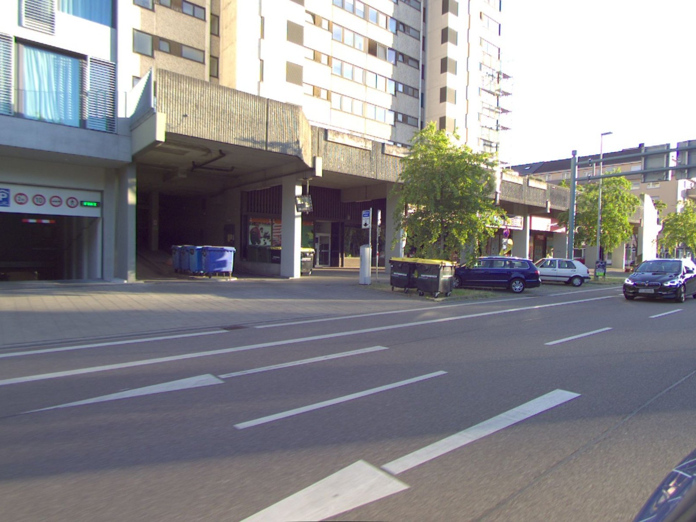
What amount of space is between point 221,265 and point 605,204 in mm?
23624

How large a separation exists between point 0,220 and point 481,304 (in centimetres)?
3175

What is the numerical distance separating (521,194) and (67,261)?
29.4m

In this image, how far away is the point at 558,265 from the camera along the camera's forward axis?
2345cm

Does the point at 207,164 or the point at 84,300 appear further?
the point at 207,164

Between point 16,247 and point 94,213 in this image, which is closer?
point 94,213

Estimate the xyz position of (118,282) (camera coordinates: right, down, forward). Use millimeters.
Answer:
(-8121, 749, 15154)

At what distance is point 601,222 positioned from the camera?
86.0 feet

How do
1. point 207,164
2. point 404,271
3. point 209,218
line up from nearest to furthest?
1. point 404,271
2. point 207,164
3. point 209,218

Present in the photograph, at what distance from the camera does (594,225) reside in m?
27.9

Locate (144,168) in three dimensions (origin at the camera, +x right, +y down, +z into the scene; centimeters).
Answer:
(-1072, -470, 2249)

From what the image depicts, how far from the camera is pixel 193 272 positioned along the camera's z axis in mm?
19226

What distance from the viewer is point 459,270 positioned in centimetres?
1933

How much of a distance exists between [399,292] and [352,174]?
938 centimetres

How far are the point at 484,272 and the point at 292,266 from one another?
8.72 m

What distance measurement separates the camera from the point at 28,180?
49.4ft

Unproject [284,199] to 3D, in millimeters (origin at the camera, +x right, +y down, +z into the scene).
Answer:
(-3088, -2897, 20813)

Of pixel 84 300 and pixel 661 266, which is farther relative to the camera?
pixel 661 266

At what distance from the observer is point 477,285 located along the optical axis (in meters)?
20.6

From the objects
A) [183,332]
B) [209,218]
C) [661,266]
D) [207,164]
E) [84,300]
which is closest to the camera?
[183,332]

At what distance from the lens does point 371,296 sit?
14.9 meters

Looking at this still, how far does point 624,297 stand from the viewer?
653 inches

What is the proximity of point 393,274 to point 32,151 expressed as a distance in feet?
42.6
